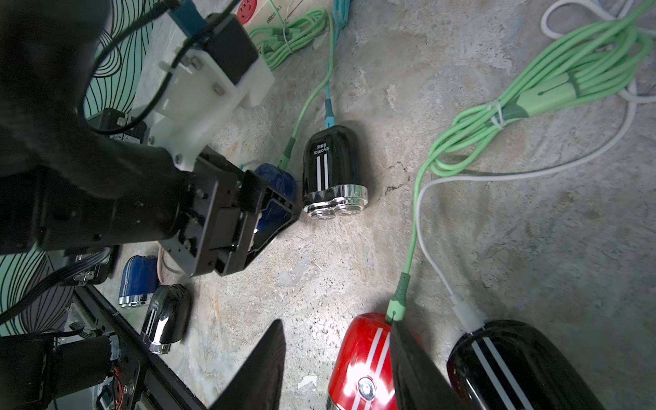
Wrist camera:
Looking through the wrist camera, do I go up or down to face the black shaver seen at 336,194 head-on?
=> up
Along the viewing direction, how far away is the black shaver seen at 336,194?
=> roughly 7.0 inches
